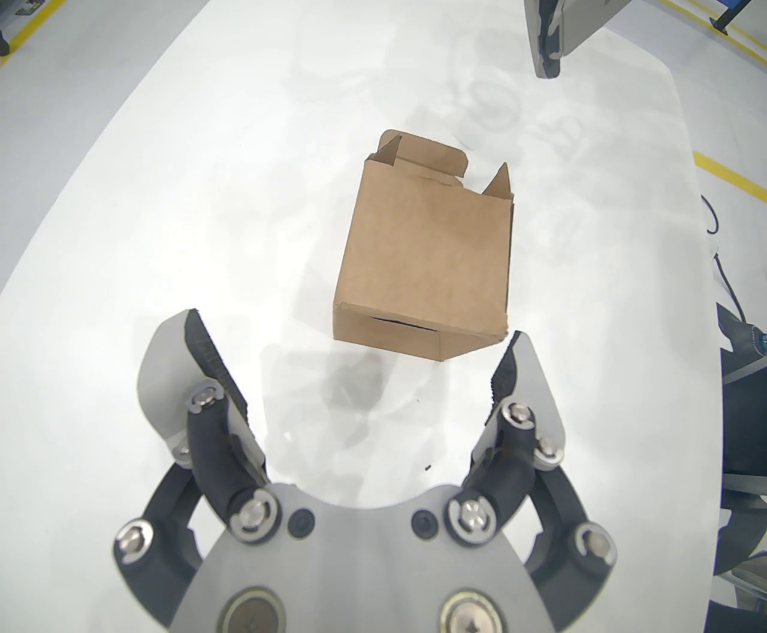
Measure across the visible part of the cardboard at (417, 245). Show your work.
True size ≈ 7.3 cm
Opposite edges: (349, 231), (508, 265)
Size in pixels = √((508 - 349)² + (265 - 231)²) = 163 px
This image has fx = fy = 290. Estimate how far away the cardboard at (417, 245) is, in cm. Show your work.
Distance = focal length · true size / size in pixels = 290 · 7.3 / 163 = 13.0 cm
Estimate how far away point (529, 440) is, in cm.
7.7
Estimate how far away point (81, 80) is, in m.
0.23
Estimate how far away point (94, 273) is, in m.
0.18
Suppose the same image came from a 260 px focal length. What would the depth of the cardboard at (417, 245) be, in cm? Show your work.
Distance = focal length · true size / size in pixels = 260 · 7.3 / 163 = 11.6 cm
